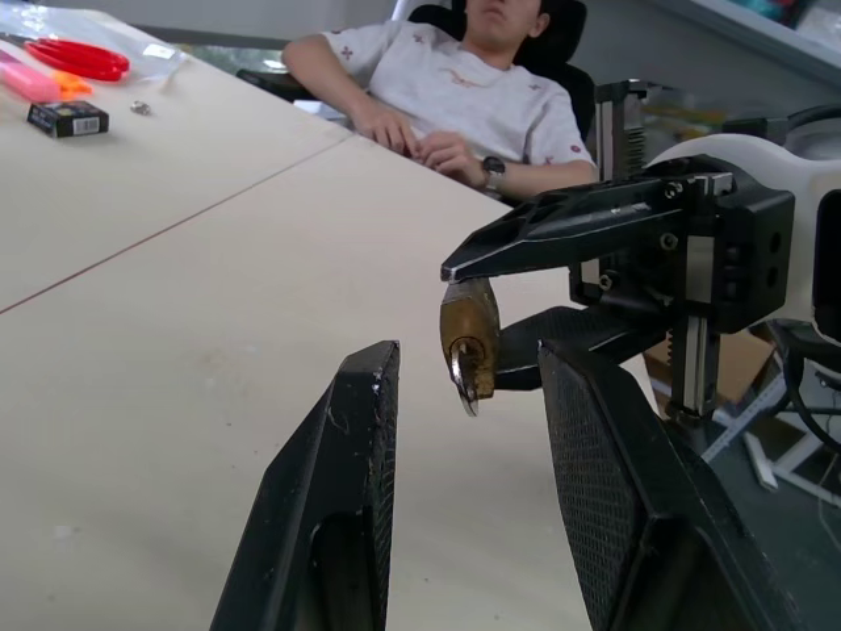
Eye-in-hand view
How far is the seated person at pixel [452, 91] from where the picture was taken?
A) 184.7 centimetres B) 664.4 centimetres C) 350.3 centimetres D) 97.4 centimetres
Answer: D
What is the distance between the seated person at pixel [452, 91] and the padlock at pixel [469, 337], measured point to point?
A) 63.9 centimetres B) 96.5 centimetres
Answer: B
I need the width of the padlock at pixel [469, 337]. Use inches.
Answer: 0.5 inches
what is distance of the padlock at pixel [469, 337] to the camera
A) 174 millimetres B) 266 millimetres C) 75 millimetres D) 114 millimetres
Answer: D
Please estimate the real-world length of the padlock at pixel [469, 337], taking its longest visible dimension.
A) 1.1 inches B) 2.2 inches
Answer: A
